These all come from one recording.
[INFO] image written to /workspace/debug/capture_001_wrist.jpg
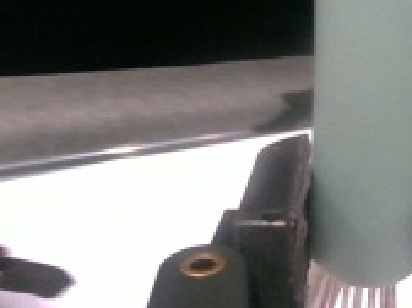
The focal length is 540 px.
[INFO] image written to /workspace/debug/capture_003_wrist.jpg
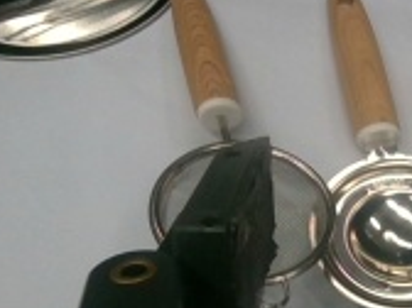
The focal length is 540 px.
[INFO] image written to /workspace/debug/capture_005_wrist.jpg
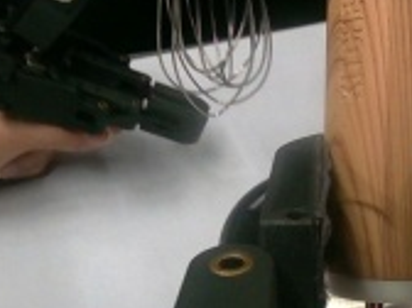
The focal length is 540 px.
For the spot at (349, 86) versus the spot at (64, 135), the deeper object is the spot at (64, 135).
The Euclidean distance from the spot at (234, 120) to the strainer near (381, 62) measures 1.1 feet.
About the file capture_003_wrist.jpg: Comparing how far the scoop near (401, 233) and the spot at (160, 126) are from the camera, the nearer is the scoop near (401, 233).
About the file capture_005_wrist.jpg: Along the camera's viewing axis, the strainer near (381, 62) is 0.3 feet out.
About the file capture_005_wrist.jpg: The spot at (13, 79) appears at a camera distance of 1.1 feet.
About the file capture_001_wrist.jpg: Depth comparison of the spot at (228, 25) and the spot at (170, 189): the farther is the spot at (228, 25).
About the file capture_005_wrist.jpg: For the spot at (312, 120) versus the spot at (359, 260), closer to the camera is the spot at (359, 260).
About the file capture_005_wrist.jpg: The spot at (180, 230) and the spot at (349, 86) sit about 0.9 feet from each other.
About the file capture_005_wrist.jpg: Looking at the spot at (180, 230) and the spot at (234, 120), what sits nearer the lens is the spot at (180, 230).
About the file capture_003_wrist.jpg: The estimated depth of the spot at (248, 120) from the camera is 0.9 feet.
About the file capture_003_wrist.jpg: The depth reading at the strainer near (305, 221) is 0.7 feet.
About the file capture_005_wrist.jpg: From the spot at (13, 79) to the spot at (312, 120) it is 0.7 feet.
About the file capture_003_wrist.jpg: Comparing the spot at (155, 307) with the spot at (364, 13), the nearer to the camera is the spot at (155, 307).
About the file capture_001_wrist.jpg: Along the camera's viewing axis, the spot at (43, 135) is 4.2 feet out.
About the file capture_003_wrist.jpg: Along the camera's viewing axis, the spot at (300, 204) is 0.7 feet out.
